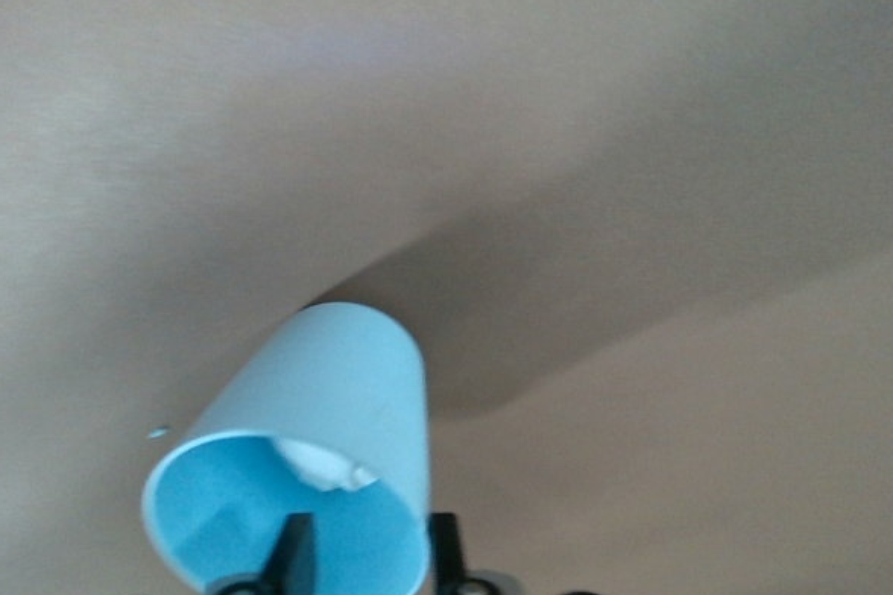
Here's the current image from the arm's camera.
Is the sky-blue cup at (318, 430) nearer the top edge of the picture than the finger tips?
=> Yes.
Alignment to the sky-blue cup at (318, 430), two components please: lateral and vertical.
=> Left: 11 mm; up: 38 mm.
